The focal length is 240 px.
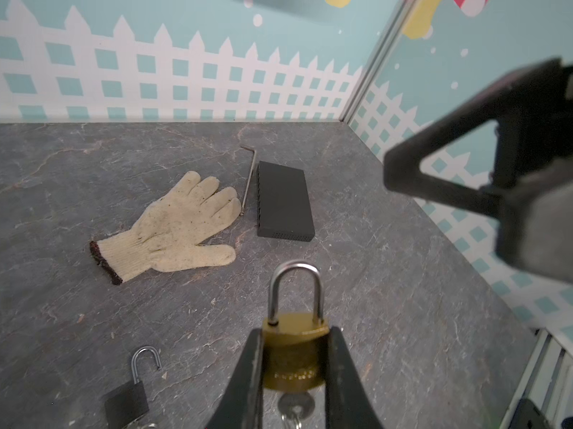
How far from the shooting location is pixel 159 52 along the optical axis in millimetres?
448

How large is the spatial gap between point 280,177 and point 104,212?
29.3cm

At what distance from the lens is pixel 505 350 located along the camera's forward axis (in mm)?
449

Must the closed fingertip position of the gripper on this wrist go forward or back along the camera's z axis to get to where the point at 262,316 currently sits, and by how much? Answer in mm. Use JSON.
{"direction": "forward", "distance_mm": 246}

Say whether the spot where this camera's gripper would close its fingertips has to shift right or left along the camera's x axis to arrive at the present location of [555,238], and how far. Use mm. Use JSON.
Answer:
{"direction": "right", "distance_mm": 48}

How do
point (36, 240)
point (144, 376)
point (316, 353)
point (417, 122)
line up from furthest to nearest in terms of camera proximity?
point (417, 122)
point (36, 240)
point (144, 376)
point (316, 353)

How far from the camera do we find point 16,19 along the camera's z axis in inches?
13.42

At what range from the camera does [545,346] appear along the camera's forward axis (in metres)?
0.490

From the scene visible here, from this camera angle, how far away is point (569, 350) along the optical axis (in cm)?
50.2

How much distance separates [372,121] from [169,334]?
29.93 inches

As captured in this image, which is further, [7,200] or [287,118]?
[287,118]

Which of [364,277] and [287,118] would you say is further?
[287,118]

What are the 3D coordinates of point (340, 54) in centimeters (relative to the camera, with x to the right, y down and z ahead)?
(14.9, -41.5, 64.8)

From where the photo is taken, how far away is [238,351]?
30.8cm

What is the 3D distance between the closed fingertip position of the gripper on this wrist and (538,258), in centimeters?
8.0

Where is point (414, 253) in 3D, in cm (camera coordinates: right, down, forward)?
(28.4, 8.0, 52.6)

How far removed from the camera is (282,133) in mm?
628

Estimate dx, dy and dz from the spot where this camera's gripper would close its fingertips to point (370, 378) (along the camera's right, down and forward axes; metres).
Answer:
(0.117, 0.167, 0.246)

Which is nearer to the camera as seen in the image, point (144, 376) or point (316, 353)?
point (316, 353)

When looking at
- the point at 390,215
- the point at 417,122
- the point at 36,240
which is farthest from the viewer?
the point at 417,122

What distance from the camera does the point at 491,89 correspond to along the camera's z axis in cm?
9.6

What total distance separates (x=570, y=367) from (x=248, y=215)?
70.3 centimetres

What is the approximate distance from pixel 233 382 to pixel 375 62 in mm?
836

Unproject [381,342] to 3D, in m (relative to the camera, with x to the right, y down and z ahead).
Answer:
(0.149, 0.187, 0.378)

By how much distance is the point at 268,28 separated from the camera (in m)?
0.509

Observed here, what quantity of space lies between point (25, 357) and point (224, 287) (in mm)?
199

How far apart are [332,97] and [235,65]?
34.2 cm
